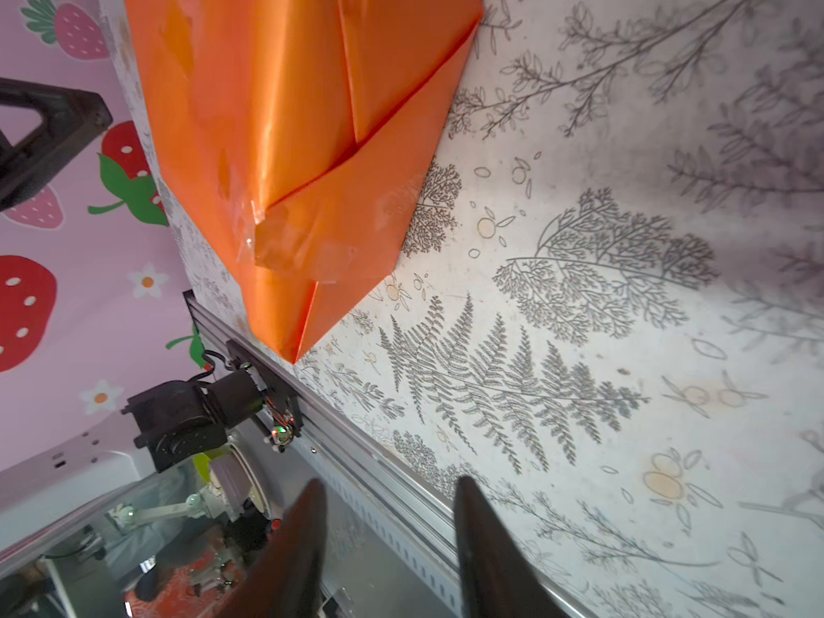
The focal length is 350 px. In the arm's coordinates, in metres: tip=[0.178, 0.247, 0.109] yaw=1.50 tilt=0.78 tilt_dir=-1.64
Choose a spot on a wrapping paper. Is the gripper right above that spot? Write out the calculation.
Wrapping paper: pixel (277, 107)
Spot straight below the gripper: (547, 347)
Error right in the picture: about -0.054 m
Error up in the picture: about 0.089 m
Picture right, in the arm's axes = (cos(yaw), sin(yaw)) = (cos(1.50), sin(1.50)) = (0.071, 0.997)
Picture up, in the arm's axes = (-sin(yaw), cos(yaw)) = (-0.997, 0.071)
Move = error right * picture right + error up * picture up = -0.054 * (0.071, 0.997) + 0.089 * (-0.997, 0.071) = (-0.093, -0.048) m
New position = tip + move = (0.178, 0.247) + (-0.093, -0.048) = (0.085, 0.199) m
Distance to move = sqrt((-0.093)^2 + (-0.048)^2) = 0.105 m
Lined up (within 0.02 m)? 0.105 >= 0.02, so no
